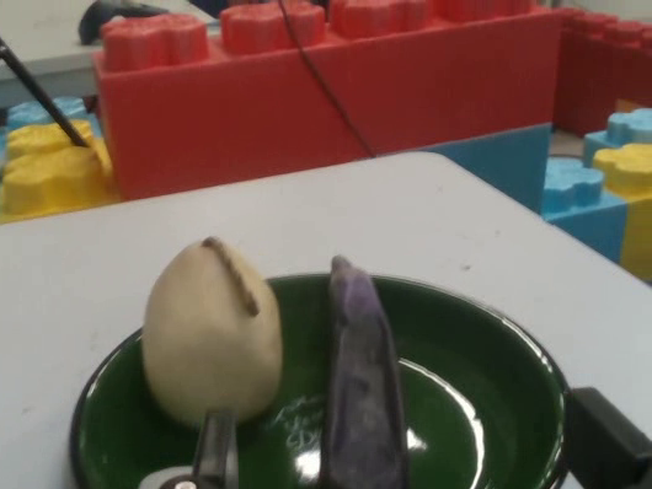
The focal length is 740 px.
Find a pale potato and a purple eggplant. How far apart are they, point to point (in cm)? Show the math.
Pale potato: at (212, 336), depth ≈ 32.8 cm
Purple eggplant: at (363, 393), depth ≈ 32.4 cm
Difference across the image ≈ 7.1 cm
Depth difference = 32.8 − 32.4 = 0.4 cm
Distance = √(difference across the image² + depth difference²) = √(7.1² + 0.4²) = 7.1 cm
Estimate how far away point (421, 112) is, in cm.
95.8
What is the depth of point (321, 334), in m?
0.423
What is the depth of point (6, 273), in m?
0.543
